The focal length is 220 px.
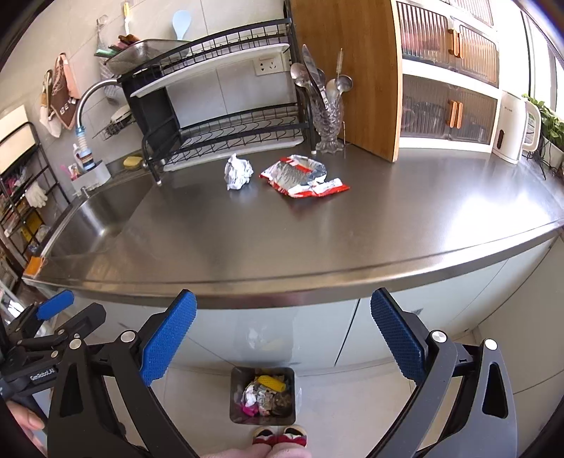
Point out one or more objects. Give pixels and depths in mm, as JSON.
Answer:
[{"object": "light tiled floor", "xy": [345, 404], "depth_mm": 658}]

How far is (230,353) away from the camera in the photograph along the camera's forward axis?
0.527 meters

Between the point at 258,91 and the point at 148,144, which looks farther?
the point at 258,91

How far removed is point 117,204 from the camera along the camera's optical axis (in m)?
0.710

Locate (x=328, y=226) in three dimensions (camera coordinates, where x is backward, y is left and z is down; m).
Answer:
(-0.296, -0.065, -0.008)

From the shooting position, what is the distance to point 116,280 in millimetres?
279

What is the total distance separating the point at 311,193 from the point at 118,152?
2.749 ft

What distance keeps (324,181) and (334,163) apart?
2.88 inches

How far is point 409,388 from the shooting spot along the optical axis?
25.04 inches

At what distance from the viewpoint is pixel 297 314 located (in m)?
0.321

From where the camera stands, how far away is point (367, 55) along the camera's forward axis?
11.35 inches

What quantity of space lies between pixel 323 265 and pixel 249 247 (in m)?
0.102

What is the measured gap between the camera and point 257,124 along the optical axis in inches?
22.75

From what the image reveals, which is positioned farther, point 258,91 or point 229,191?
point 258,91

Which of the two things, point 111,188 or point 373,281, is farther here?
point 111,188

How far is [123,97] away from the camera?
0.500 meters

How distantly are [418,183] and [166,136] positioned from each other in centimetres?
66.0

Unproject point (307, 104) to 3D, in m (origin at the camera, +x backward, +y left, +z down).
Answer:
(-0.390, -0.054, -0.264)
